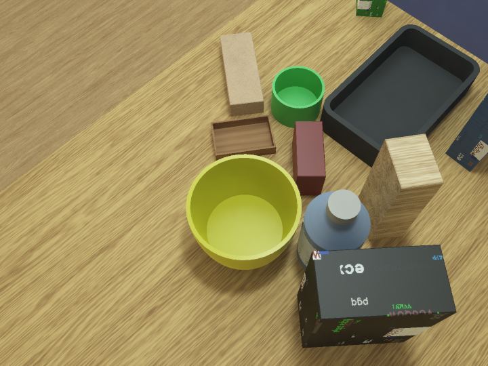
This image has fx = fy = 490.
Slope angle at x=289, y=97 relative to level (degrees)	0
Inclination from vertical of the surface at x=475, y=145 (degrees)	0
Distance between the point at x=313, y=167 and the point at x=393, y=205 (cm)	11.1
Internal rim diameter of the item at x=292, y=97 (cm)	6.0
